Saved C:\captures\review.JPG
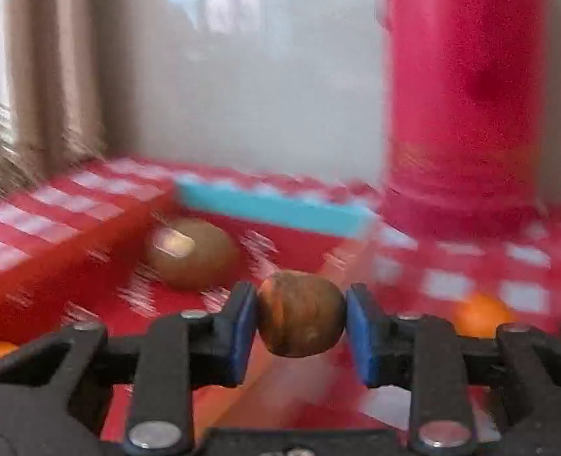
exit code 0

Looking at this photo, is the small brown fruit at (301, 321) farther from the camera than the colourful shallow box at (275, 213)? no
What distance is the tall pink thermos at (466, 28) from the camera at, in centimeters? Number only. 32.7
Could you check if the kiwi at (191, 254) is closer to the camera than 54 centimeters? yes
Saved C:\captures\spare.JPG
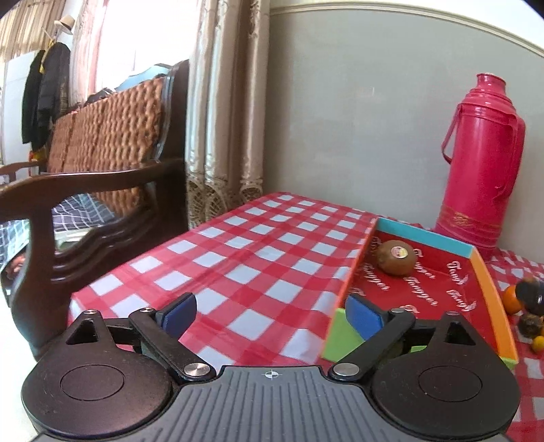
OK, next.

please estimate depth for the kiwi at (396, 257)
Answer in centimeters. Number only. 30.2
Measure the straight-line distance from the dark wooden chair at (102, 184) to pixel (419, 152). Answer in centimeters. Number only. 74.1
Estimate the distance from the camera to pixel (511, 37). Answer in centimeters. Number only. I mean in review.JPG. 32.7
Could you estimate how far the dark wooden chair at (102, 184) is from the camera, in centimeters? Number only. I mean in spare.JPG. 48.4
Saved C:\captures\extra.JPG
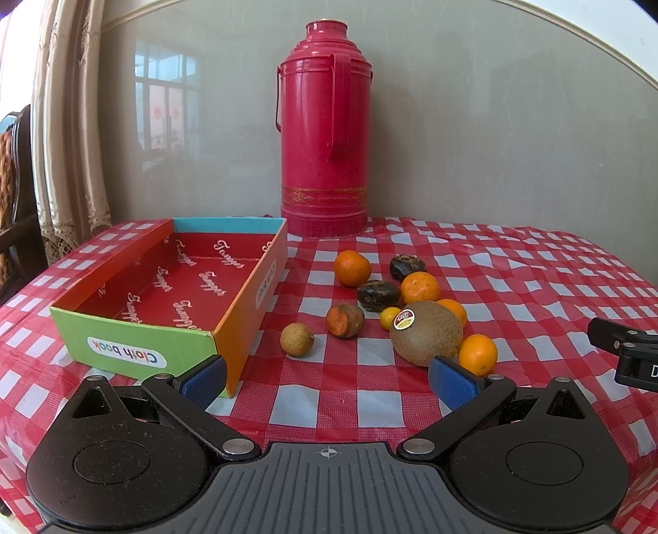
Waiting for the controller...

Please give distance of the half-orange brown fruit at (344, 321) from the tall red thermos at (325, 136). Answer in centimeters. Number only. 29.3
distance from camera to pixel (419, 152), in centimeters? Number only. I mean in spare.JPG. 50.0
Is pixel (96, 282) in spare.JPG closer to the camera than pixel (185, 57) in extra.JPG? yes
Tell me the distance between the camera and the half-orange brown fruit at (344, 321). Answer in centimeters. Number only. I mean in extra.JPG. 24.9
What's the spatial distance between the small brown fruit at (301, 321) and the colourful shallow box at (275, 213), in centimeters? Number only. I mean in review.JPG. 24.4
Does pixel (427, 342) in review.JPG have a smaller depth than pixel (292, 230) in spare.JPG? yes
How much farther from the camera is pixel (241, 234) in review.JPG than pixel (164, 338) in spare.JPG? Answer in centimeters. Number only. 30.5
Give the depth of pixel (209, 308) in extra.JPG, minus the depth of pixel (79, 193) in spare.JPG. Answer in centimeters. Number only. -14.2
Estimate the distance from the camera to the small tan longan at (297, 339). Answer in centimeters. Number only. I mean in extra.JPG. 23.1
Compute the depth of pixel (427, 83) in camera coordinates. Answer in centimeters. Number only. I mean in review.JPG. 36.8
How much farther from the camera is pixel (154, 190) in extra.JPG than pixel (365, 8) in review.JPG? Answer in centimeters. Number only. 10.4
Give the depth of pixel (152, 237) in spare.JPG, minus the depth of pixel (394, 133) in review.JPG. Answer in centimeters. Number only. 26.5
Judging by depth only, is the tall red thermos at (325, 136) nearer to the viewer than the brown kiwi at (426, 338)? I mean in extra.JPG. no
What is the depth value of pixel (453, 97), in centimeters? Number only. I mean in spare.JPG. 40.9
